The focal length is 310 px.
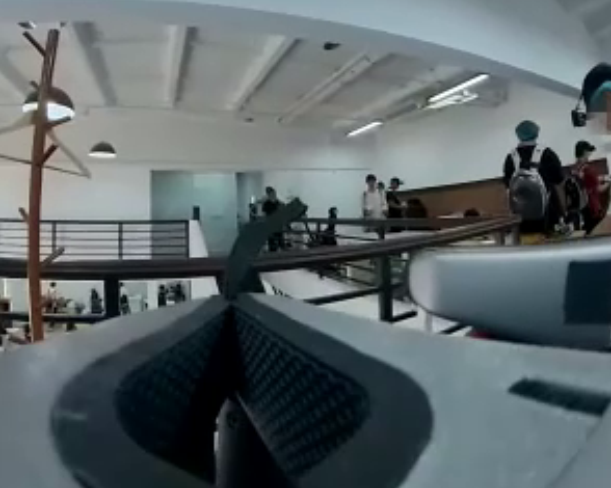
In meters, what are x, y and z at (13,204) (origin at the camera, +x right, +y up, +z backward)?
(-5.786, 0.391, -4.683)

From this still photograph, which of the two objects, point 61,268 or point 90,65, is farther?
point 90,65

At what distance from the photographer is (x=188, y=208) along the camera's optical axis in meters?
6.513

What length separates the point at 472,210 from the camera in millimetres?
6045

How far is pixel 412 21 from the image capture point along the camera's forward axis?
171.2 cm

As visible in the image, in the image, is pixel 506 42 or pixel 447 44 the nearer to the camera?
pixel 447 44

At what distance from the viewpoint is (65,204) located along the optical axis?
5194 millimetres

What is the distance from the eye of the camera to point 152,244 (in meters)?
6.050

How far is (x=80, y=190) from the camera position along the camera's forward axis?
5.298 m

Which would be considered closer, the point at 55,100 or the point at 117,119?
the point at 55,100

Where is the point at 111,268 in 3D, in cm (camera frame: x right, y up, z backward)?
(-74.3, -13.7, -111.5)

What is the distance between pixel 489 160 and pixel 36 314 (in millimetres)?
6893

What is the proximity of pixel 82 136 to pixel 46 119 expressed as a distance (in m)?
5.999

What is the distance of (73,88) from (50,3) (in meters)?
4.499

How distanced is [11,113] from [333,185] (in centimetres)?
716.3

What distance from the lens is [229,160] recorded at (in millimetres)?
6559

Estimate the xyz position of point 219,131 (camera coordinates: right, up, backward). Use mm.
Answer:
(-1845, 2418, -6407)

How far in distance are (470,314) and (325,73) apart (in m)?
5.944

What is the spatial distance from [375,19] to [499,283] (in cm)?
199.4

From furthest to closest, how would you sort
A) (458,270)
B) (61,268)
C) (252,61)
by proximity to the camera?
1. (252,61)
2. (61,268)
3. (458,270)

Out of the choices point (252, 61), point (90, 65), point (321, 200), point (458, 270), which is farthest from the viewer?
point (321, 200)

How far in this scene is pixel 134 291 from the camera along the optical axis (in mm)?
6090

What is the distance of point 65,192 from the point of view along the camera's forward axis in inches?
203.26
